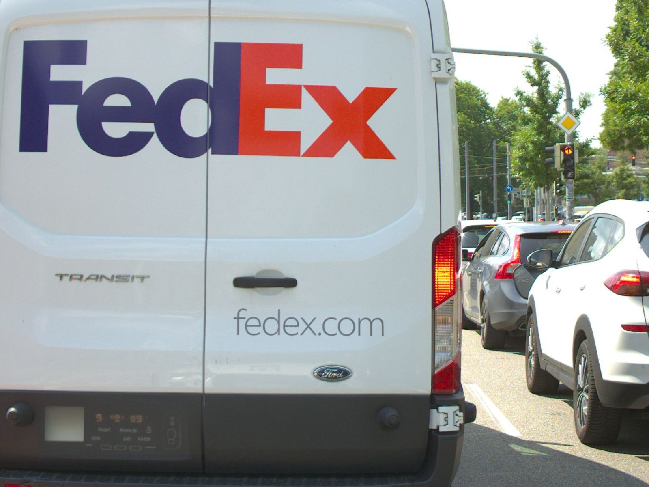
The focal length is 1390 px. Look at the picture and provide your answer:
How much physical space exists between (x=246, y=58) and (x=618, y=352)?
14.2 ft

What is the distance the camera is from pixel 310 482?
202 inches

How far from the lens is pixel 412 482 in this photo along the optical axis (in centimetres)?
515

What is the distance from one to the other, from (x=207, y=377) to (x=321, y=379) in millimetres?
422

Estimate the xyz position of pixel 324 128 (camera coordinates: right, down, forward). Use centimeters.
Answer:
(0, -43, 520)

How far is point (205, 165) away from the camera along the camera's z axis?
518 centimetres

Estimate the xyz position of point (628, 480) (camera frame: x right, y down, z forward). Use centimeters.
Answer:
(181, 140, 829)

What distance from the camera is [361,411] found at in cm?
512

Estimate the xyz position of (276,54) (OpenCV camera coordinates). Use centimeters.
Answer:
(-18, -71, 526)

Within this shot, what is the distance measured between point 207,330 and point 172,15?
1185 mm

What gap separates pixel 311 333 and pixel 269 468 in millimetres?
516

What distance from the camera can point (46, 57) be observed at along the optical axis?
17.3 feet

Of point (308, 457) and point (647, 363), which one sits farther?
point (647, 363)

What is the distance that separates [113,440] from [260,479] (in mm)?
564

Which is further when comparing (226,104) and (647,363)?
(647,363)

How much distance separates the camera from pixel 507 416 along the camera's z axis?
10.7 m

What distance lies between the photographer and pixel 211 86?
17.1ft

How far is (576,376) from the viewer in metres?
10.3

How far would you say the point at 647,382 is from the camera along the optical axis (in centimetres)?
858

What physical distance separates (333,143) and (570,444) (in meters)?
4.89

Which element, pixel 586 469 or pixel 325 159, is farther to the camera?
pixel 586 469
